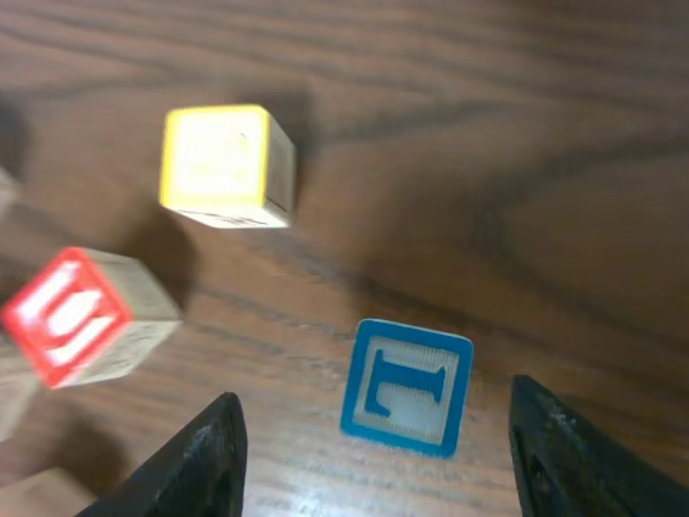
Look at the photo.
the spot at [405, 114] depth value (inches): 6.3
the spot at [584, 414] camera range (inches): 5.4
range to the spot at [531, 85] (inches): 6.1
the spot at [428, 292] depth from viewpoint (inches): 5.9
the spot at [289, 448] z distance from camera (inches): 5.9
distance from camera to the spot at [429, 372] (inches): 4.6
the spot at [584, 414] to the spot at [350, 297] dist (inches): 3.1
the spot at [350, 297] distance from lens (inches): 6.1
